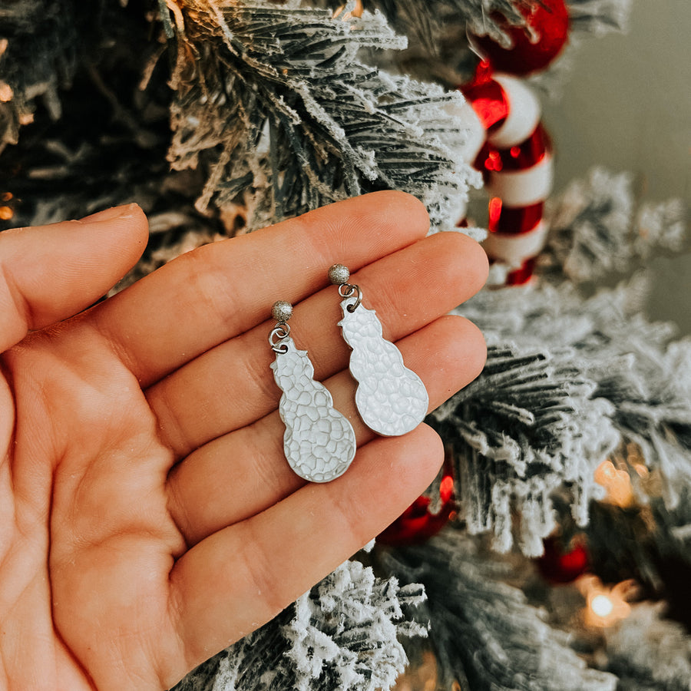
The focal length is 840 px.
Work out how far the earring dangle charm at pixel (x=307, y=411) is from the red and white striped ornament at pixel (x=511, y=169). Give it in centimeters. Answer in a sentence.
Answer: The direct distance between the earring dangle charm at pixel (x=307, y=411) and the red and white striped ornament at pixel (x=511, y=169) works out to 12.9 centimeters.
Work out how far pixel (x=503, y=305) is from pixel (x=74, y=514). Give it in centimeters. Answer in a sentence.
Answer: The direct distance between pixel (x=503, y=305) and pixel (x=74, y=514) works out to 14.3 centimeters.
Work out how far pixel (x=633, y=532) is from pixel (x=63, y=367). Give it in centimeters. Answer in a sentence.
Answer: The direct distance between pixel (x=633, y=532) and pixel (x=63, y=367) works out to 16.8 centimeters.
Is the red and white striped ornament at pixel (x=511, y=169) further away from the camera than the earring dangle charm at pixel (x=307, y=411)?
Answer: yes
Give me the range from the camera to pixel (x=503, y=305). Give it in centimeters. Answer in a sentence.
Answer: The camera sees pixel (x=503, y=305) at a depth of 26.8 centimeters.
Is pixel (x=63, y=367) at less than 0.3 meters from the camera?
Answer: yes
